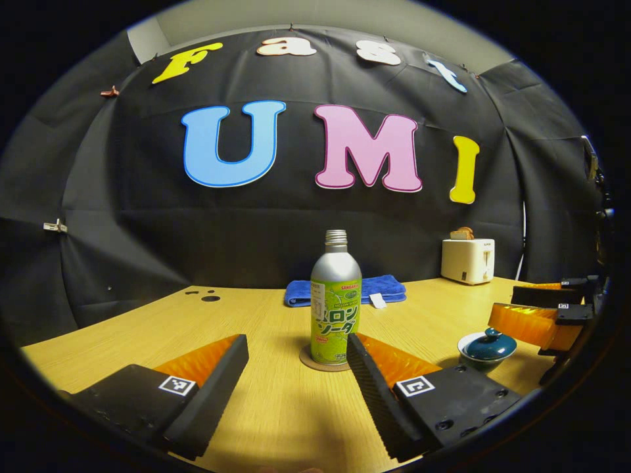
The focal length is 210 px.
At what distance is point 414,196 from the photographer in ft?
2.071

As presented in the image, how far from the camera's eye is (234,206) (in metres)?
0.565

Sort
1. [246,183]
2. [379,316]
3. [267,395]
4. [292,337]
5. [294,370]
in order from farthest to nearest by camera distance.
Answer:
[246,183]
[379,316]
[292,337]
[294,370]
[267,395]

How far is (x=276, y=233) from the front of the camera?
23.73 inches

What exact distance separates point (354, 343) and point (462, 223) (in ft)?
2.630

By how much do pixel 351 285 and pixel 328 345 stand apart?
0.318ft

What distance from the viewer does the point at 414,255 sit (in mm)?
688

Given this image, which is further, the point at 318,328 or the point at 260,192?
the point at 260,192

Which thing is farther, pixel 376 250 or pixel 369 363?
pixel 376 250

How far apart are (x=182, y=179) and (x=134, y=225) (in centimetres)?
25.2

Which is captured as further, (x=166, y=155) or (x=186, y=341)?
(x=166, y=155)

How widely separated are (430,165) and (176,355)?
0.877 meters

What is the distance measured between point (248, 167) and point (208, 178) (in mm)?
123

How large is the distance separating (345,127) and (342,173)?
0.171m

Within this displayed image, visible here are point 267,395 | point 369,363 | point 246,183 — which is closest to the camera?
point 369,363

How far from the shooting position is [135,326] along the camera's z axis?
27.8 cm

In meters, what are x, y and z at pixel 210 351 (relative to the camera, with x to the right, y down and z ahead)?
(-0.066, 0.084, 0.103)

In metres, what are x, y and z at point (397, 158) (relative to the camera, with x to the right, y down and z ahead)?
(0.267, -0.280, 0.591)

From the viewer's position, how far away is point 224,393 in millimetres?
74

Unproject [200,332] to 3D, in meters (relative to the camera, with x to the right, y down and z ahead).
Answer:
(-0.218, 0.211, 0.319)

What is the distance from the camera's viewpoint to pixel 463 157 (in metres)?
0.618

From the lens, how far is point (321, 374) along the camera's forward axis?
0.220 meters

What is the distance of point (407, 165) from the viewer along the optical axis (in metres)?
0.600
